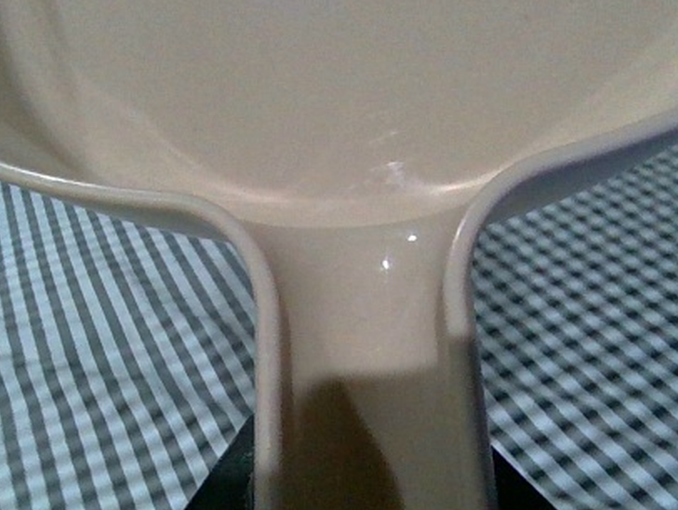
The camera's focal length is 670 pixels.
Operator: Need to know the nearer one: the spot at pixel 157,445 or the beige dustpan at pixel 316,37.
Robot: the beige dustpan at pixel 316,37
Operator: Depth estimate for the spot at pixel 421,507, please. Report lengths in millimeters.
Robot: 81 mm
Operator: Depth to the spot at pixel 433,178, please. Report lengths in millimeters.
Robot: 158 mm
